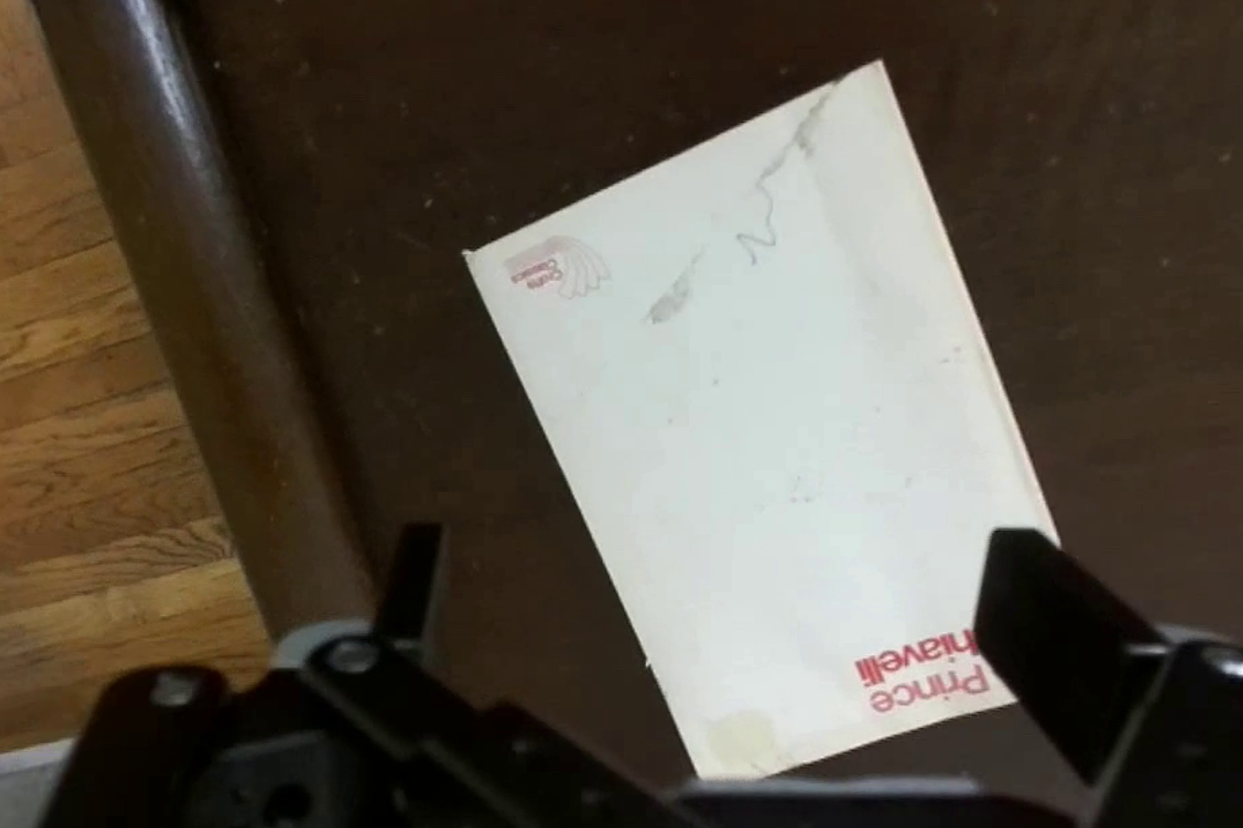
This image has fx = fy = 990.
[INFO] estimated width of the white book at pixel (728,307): 5.0 inches
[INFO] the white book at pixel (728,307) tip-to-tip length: 7.5 inches
